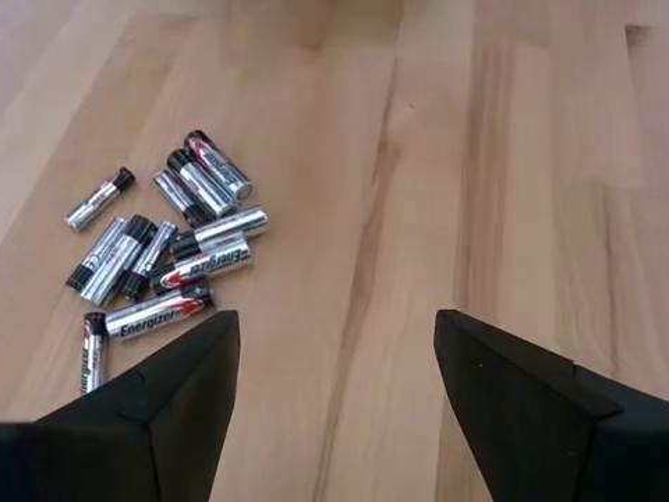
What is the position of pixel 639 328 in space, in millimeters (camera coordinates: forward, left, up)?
(218, -139, -36)

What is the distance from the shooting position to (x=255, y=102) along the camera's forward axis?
0.277 metres

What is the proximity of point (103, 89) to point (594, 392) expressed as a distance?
30.8cm

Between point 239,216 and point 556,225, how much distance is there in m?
0.163

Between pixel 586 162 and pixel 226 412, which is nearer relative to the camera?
pixel 226 412

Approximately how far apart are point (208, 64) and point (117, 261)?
15.1cm

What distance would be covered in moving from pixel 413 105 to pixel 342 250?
0.109 metres

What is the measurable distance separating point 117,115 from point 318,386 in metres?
0.205

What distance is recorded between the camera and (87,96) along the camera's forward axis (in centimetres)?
27.7

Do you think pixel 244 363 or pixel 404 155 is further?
pixel 404 155

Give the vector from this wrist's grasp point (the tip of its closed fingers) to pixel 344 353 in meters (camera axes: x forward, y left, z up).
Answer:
(0.098, -0.004, -0.027)

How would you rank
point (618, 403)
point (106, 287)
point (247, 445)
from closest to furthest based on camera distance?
point (618, 403) → point (247, 445) → point (106, 287)

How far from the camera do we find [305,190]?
24.8 centimetres

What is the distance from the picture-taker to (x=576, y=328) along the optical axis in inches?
8.55

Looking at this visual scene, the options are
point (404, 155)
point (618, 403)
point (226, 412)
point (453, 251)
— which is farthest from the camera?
point (404, 155)

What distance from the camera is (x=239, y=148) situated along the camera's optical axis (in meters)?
0.260

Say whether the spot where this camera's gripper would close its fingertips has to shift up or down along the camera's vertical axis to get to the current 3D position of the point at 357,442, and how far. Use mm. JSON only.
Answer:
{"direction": "down", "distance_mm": 60}

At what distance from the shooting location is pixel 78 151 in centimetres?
25.6

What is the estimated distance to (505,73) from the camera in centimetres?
29.2

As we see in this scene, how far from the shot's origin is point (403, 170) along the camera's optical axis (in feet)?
0.839

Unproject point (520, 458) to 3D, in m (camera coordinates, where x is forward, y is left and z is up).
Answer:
(0.076, -0.030, -0.034)

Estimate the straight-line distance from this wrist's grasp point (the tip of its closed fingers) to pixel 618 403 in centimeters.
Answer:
5.9

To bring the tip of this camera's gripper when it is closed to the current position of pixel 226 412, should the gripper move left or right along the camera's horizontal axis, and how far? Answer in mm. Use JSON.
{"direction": "left", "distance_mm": 23}

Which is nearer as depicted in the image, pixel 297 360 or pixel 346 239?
pixel 297 360

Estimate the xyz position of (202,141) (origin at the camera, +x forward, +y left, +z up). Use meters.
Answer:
(0.244, 0.073, 0.060)

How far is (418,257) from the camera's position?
0.759 ft

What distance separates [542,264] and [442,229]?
51mm
